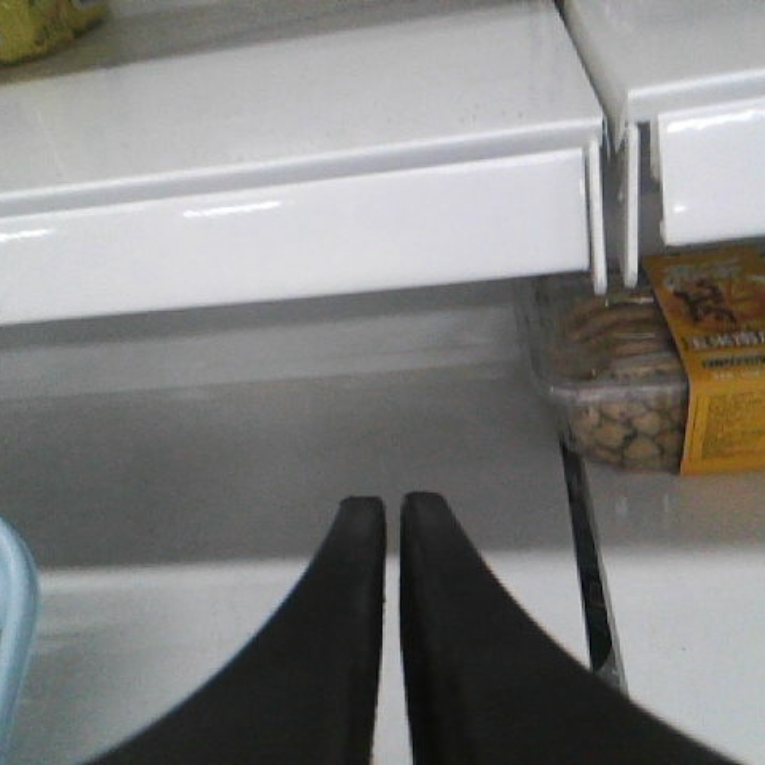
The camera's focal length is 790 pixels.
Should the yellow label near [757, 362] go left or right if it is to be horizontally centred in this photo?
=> left
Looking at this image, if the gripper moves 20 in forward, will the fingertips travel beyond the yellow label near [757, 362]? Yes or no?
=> yes
